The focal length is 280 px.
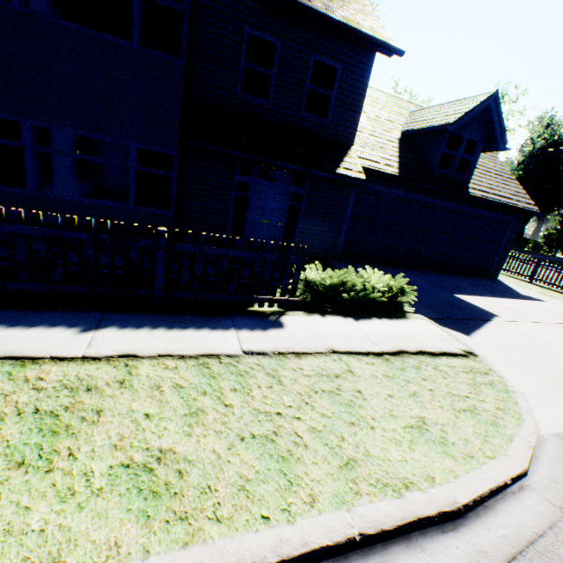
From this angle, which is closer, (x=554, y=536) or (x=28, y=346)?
(x=554, y=536)

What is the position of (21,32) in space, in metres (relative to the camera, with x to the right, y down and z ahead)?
(-5.18, -4.96, 5.61)

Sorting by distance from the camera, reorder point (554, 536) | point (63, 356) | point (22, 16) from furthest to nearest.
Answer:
point (22, 16), point (63, 356), point (554, 536)

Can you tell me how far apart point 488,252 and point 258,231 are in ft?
37.8

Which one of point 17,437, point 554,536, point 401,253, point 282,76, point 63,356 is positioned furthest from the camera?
point 401,253

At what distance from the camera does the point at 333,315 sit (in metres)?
5.43

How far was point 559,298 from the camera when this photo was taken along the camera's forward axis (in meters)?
12.4

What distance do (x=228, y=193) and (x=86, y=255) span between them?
561 centimetres

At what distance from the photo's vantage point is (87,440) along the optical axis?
2158 mm

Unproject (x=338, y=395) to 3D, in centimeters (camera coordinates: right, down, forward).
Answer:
(65, 130, 322)

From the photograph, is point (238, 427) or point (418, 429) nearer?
point (238, 427)

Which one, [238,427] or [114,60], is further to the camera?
[114,60]

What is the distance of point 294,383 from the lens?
10.7ft

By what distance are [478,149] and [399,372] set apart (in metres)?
12.0

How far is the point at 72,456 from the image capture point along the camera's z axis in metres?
2.02

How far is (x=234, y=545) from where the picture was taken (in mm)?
1712

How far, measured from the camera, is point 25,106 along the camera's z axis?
19.7 ft

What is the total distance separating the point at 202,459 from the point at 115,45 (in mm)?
8150

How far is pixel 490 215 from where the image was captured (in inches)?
502

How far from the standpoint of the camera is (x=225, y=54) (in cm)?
769

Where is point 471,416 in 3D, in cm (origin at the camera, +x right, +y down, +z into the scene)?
(223, 159, 332)

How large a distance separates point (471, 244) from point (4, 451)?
15.7 metres

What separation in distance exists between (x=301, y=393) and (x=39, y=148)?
774 cm
